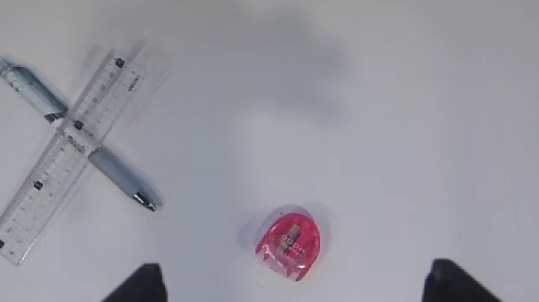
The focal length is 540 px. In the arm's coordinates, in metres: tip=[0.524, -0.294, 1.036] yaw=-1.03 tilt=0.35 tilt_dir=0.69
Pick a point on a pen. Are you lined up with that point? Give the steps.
Pen: pixel (21, 79)
Spot straight below the gripper: (302, 172)
Offset right in the image ~ -0.188 m
Offset up in the image ~ 0.062 m
Image right, in the arm's axes = (cos(yaw), sin(yaw)) = (cos(-1.03), sin(-1.03)) = (0.515, -0.857)
Image up, in the arm's axes = (-sin(yaw), cos(yaw)) = (0.857, 0.515)
Move = offset right * image right + offset up * image up = -0.188 * (0.515, -0.857) + 0.062 * (0.857, 0.515) = (-0.044, 0.193) m
New position = tip + move = (0.524, -0.294) + (-0.044, 0.193) = (0.480, -0.101) m
Distance to move = sqrt((-0.044)**2 + 0.193**2) = 0.198 m
Lined up (within 0.02 m)? 0.198 >= 0.02, so no
